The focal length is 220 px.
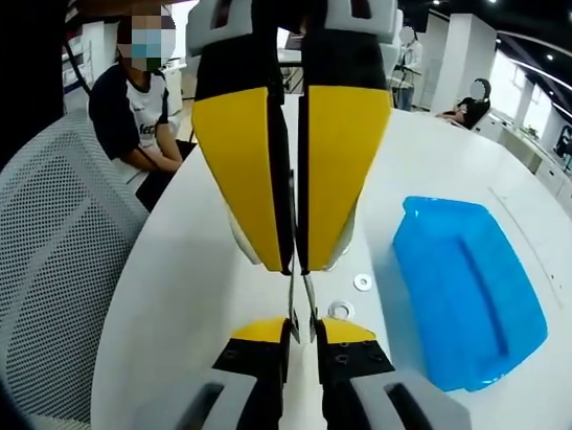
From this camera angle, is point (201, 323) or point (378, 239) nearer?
point (201, 323)

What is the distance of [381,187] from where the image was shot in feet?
0.894

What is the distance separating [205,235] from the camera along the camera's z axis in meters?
0.204

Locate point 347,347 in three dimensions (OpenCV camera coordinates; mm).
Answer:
(23, 52, 73)

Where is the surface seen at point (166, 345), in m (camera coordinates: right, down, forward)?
(-0.090, 0.094, 0.124)

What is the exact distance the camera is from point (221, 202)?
0.788 ft

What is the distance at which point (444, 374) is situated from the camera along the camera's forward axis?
8.8 centimetres

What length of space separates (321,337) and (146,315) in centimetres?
14.3

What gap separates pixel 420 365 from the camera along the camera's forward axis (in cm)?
11.3

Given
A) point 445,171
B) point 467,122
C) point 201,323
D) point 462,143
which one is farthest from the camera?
point 467,122

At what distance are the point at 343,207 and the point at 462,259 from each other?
22.8 centimetres

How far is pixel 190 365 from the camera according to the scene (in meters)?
0.116

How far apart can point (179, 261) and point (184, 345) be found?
0.256 ft

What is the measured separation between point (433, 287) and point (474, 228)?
0.421 feet

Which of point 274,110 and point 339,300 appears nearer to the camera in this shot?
point 274,110

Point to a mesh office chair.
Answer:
(43,278)

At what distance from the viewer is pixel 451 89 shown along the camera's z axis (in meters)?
2.626

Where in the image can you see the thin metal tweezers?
(311, 295)

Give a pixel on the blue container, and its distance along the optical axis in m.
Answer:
(471,289), 0.154 m

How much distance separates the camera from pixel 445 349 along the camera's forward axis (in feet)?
0.312
